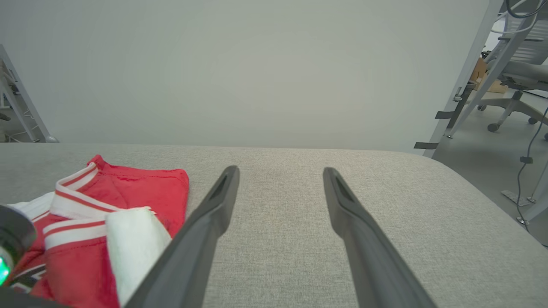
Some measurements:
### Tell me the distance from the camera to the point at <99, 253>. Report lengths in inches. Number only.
5.9

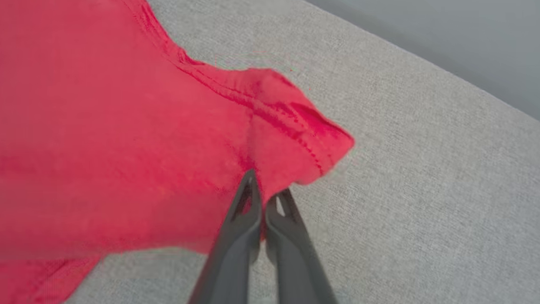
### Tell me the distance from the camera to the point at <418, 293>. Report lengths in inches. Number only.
8.4

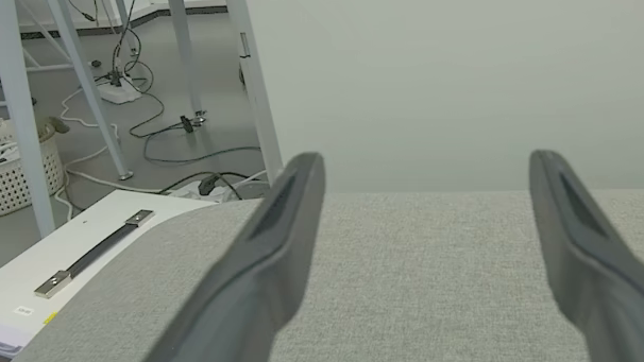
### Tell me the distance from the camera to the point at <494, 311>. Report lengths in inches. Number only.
12.5

